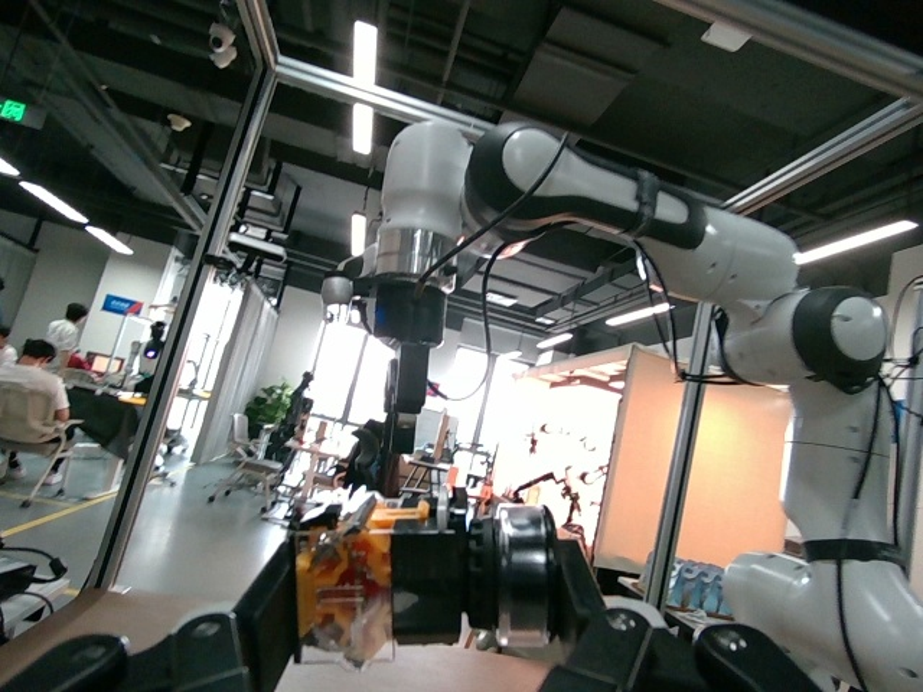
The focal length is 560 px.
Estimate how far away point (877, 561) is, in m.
0.606
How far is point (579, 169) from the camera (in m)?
0.545
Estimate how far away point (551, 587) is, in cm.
13.8
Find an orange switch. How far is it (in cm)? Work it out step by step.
Position in the image: (346, 574)
Edges: (297, 552), (389, 581)
Apparent size = sqrt((389 - 297)^2 + (581 - 552)^2) = 96 px
True size ≈ 2.4 cm
Depth = focal length * true size / apparent size = 560 * 2.4 / 96 = 14.0 cm
